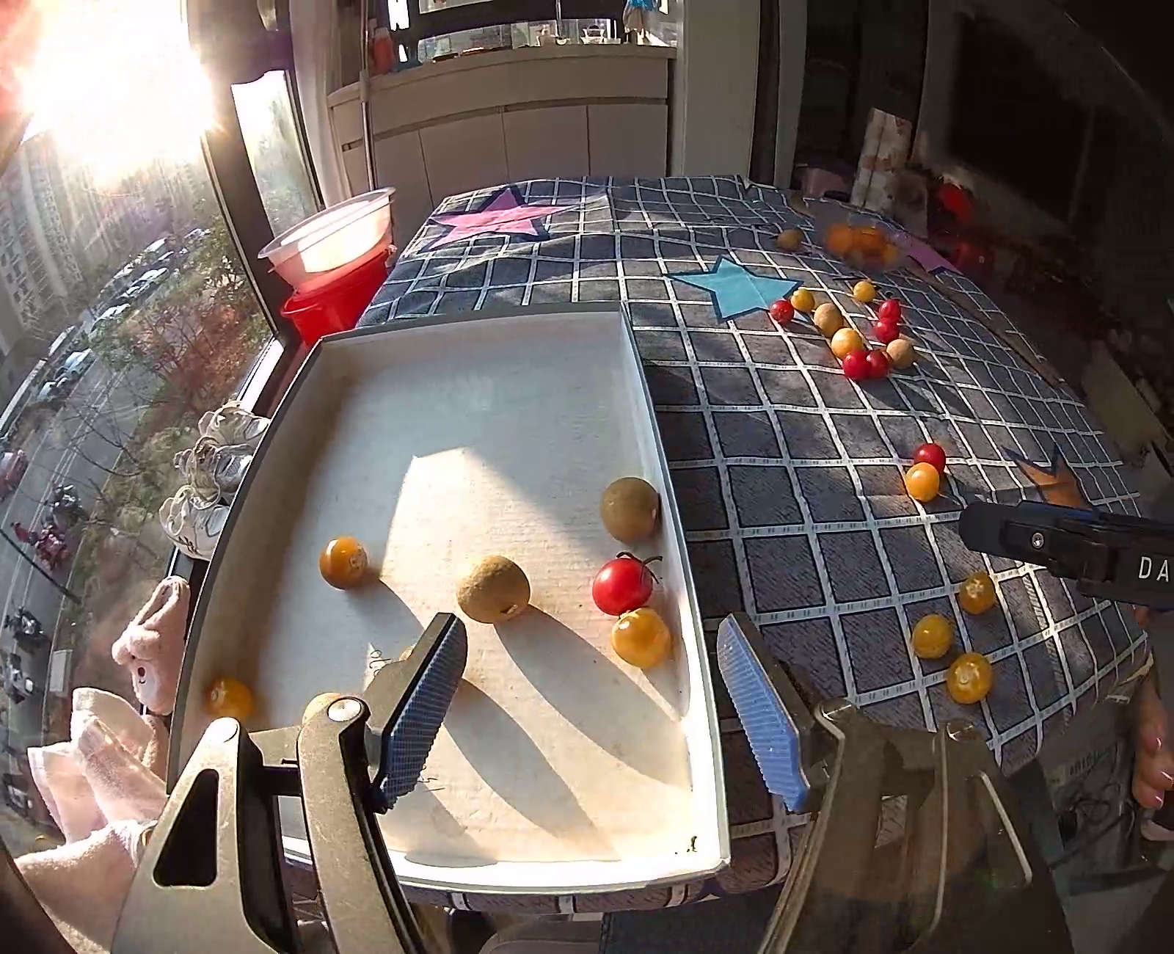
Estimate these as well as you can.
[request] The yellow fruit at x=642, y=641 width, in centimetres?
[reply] 2.0 cm
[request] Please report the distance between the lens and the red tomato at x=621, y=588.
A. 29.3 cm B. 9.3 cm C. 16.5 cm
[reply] C.
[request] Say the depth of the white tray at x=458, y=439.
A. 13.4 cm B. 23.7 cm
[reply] B.
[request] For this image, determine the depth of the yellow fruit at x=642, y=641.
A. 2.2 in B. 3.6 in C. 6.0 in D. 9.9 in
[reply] C.
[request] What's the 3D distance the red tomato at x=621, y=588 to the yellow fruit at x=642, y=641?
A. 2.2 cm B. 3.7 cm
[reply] A.
